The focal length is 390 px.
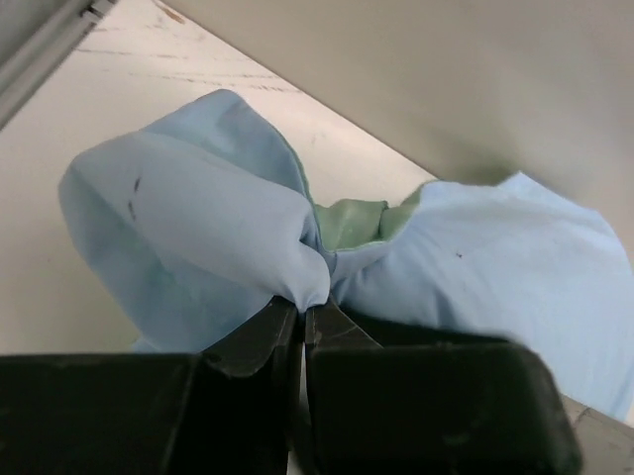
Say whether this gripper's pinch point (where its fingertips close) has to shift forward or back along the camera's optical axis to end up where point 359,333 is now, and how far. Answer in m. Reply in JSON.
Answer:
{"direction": "back", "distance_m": 0.060}

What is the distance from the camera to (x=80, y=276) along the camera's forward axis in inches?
14.86

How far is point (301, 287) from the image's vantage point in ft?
0.391

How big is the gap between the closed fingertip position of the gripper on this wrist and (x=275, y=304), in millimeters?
39

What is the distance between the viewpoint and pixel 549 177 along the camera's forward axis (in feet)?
1.799

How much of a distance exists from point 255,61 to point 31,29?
0.257 metres

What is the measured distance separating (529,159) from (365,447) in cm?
59.4

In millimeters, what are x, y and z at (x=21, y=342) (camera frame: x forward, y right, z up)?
(344, -268, -90)

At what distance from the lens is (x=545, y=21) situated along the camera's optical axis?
0.376 meters

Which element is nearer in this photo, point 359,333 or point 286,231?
point 359,333

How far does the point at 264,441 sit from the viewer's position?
67 mm

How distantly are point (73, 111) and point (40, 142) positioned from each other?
49 millimetres

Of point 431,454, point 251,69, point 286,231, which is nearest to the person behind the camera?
point 431,454

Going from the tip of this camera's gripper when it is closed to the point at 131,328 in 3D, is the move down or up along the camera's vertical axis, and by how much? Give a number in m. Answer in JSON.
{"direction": "down", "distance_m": 0.069}

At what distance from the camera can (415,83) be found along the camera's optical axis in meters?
0.486

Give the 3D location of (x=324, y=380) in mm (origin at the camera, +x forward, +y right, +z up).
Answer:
(33, 0, -12)

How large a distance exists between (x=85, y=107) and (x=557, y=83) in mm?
522

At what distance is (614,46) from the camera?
14.77 inches

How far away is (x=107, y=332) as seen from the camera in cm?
37.4

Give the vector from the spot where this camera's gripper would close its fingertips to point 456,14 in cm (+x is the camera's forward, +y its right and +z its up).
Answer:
(24.8, 14.7, 25.3)

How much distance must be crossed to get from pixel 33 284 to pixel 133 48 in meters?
0.296

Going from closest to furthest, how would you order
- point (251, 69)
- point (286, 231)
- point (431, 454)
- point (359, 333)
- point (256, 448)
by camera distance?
point (431, 454) → point (256, 448) → point (359, 333) → point (286, 231) → point (251, 69)

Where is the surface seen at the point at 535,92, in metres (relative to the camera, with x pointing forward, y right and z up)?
(0.443, 0.249, 0.174)

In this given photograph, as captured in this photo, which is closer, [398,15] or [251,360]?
[251,360]

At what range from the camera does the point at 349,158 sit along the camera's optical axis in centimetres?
55.7

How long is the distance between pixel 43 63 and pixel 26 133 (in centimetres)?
8.9

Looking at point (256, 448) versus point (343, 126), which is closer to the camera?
point (256, 448)
